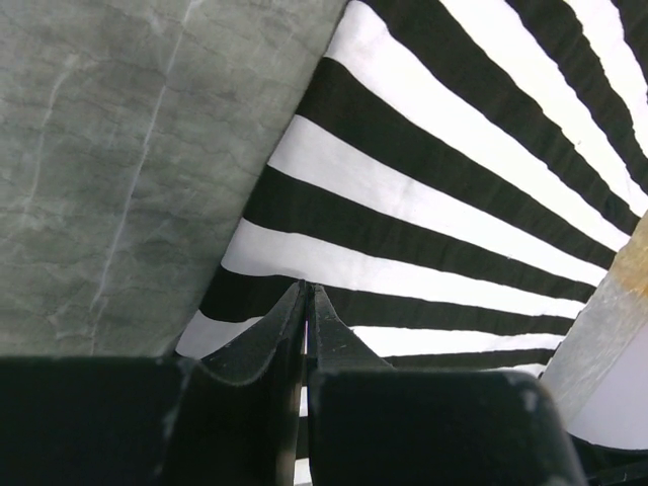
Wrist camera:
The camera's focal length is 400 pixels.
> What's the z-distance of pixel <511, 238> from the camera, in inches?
Approx. 9.6 inches
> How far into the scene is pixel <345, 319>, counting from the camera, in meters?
Approx. 0.192 meters
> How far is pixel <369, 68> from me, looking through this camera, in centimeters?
Approx. 13.7 centimeters
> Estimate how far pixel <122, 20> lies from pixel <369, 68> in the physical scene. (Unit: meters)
Approx. 0.077 meters
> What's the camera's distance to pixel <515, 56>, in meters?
Approx. 0.174 meters
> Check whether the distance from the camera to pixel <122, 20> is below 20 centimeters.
Yep
